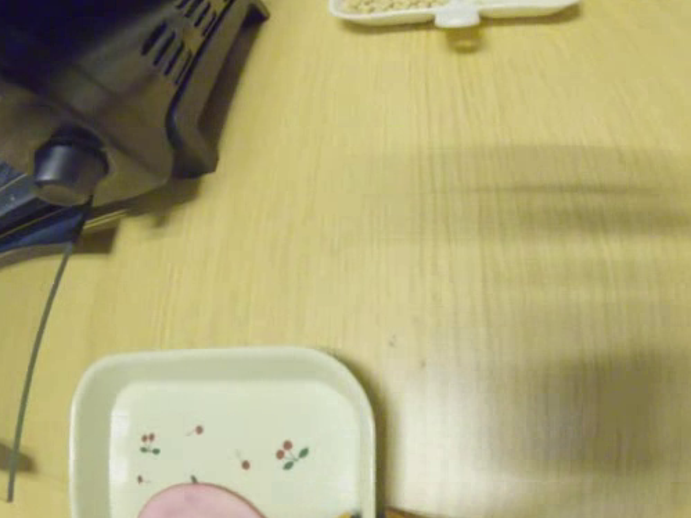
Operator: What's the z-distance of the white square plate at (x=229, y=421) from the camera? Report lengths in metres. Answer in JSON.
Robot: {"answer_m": 0.157}
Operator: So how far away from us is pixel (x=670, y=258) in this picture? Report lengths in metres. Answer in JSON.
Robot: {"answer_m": 0.137}
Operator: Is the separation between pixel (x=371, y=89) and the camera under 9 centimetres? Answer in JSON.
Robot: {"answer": false}
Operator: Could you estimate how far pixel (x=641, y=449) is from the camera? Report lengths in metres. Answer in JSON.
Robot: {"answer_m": 0.111}
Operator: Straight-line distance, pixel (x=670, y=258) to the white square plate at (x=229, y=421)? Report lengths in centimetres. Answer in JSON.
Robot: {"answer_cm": 18.6}
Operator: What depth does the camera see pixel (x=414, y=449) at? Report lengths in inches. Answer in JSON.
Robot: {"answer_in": 5.4}
